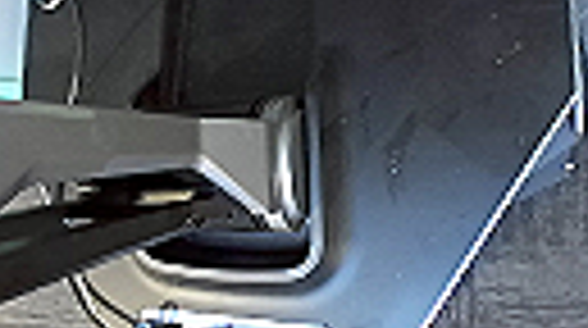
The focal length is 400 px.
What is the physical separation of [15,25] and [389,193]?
66.7 centimetres

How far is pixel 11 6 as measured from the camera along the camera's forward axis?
2.106 ft

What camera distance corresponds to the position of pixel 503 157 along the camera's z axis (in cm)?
35.6

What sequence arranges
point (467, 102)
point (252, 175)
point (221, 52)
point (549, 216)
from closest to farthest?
point (252, 175), point (467, 102), point (221, 52), point (549, 216)

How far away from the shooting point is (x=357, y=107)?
398 mm

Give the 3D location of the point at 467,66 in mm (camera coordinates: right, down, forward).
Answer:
(162, -92, 371)

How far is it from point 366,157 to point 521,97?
0.15 metres

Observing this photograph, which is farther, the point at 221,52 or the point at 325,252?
the point at 221,52

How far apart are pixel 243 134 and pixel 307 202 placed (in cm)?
11.3

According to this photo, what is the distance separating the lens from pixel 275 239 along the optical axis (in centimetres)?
44.9

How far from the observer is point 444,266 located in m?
0.36

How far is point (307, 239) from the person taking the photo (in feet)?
1.43

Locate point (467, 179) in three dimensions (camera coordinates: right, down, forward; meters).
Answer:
(0.158, 0.015, 0.364)

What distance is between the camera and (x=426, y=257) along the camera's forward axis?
370mm

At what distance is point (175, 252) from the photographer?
44.7 cm

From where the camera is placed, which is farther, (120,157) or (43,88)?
(43,88)

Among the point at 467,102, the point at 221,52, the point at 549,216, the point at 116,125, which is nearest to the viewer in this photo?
the point at 116,125

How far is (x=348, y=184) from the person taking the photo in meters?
0.40

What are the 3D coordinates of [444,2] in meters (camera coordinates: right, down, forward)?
(0.145, -0.156, 0.380)

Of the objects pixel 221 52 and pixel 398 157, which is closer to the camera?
pixel 398 157

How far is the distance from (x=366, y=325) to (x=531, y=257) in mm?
363

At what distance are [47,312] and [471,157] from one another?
1004mm

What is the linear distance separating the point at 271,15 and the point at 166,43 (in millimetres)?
133
